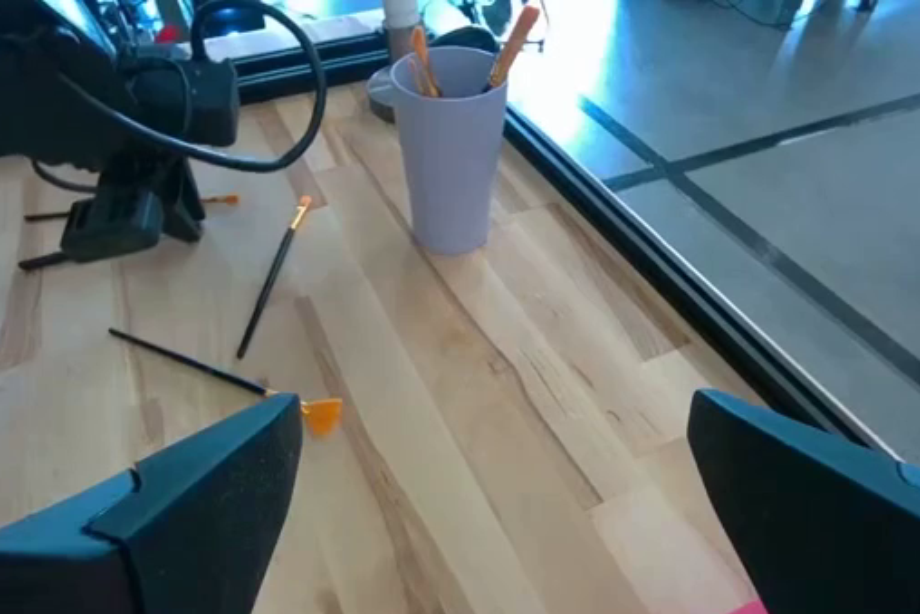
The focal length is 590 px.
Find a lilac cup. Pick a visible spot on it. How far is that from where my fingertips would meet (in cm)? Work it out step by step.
Where the fingertips would meet: pixel (511, 420), depth ≈ 10.9 cm
Lilac cup: pixel (457, 147), depth ≈ 37.5 cm
Ahead = object depth - fingertip depth = 37.5 - 10.9 = 26.6 cm
Right of the fingertips ≈ -0.9 cm
Down from the fingertips ≈ -12.8 cm
Distance = √(ahead² + right² + down²) = √(26.6² + (-0.9)² + (-12.8)²) = 29.5 cm
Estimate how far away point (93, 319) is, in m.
0.406
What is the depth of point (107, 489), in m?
0.069
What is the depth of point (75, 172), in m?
0.526
